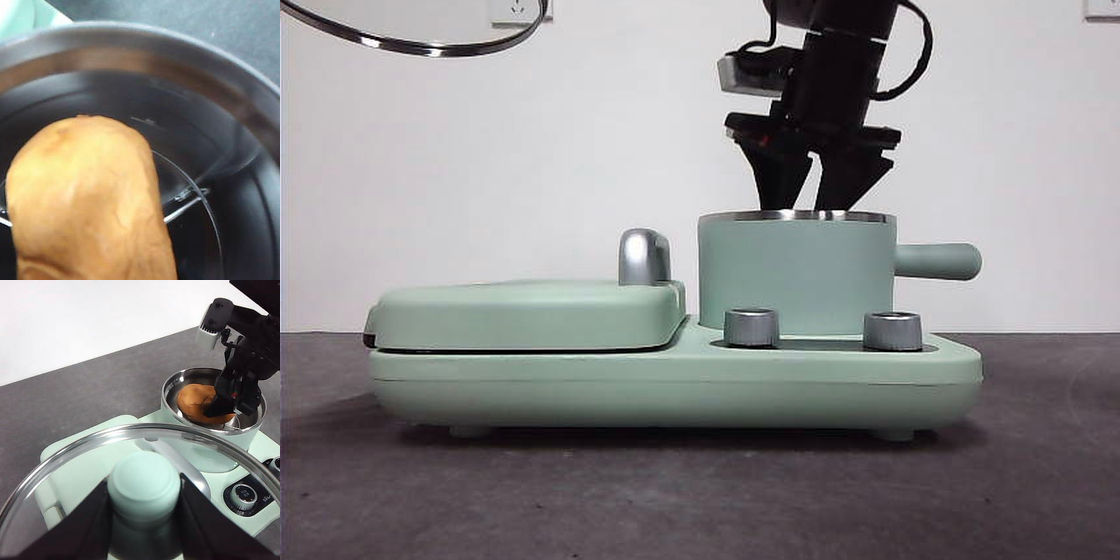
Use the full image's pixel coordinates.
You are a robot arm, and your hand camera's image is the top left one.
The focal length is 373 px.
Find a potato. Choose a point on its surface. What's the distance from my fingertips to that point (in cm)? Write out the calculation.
Where the fingertips would meet: at (104, 278), depth ≈ 12.3 cm
Potato: at (90, 256), depth ≈ 10.1 cm
Ahead = object depth - fingertip depth = 10.1 - 12.3 = -2.2 cm
Right of the fingertips ≈ -0.4 cm
Down from the fingertips ≈ -1.1 cm
Distance = sqrt(ahead^2 + right^2 + down^2) = sqrt((-2.2)^2 + (-0.4)^2 + (-1.1)^2) = 2.5 cm
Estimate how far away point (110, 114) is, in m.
0.128
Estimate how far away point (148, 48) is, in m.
0.107
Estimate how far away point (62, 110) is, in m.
0.123
